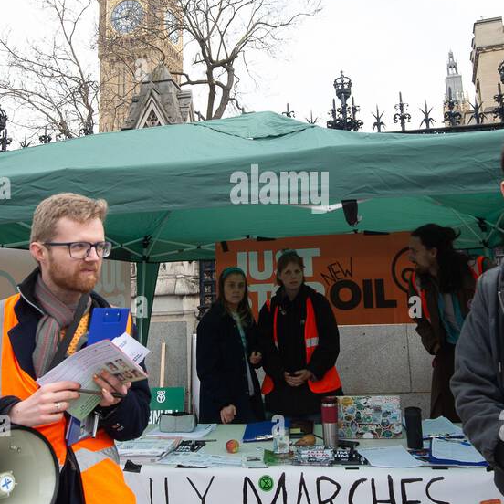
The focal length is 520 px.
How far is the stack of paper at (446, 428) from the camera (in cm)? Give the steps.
Edge pixels: (422, 431), (463, 431)
True size ≈ 30.1 cm
Size in pixels = 463 − 422 = 41 px
Distance from the camera = focal length × true size ÷ size in pixels = 520 × 30.1 ÷ 41 = 381.8 cm
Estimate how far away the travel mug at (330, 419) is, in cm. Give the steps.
Edge pixels: (329, 396), (331, 448)
True size ≈ 34.1 cm
Size in pixels = √((331 − 329)² + (448 − 396)²) = 52 px
Distance from the camera = focal length × true size ÷ size in pixels = 520 × 34.1 ÷ 52 = 341.0 cm
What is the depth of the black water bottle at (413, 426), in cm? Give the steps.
Edge pixels: (412, 406), (415, 451)
True size ≈ 30.3 cm
Size in pixels = √((415 − 412)² + (451 − 406)²) = 45 px
Distance from the camera = focal length × true size ÷ size in pixels = 520 × 30.3 ÷ 45 = 350.1 cm
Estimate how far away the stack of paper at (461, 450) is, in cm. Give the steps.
Edge pixels: (428, 455), (485, 459)
True size ≈ 34.6 cm
Size in pixels = √((485 − 428)² + (459 − 455)²) = 57 px
Distance from the camera = focal length × true size ÷ size in pixels = 520 × 34.6 ÷ 57 = 315.6 cm
